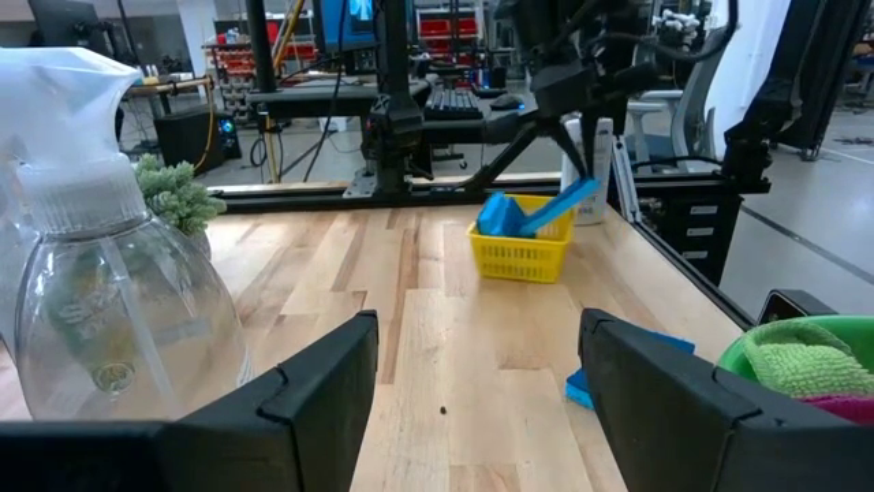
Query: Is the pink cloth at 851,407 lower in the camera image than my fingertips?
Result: yes
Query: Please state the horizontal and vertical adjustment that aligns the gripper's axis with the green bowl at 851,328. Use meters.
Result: right 0.170 meters, then down 0.043 meters
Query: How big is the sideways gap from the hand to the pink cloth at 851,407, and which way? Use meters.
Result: right 0.119 meters
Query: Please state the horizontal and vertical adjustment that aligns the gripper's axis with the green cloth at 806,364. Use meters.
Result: right 0.113 meters, then down 0.031 meters
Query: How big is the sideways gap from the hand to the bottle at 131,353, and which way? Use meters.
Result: left 0.127 meters
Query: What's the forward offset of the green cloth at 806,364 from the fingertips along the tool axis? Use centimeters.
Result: approx. 2.9 centimeters
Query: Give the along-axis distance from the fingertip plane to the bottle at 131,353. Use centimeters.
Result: approx. 4.5 centimeters
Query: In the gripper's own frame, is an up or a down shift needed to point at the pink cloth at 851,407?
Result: down
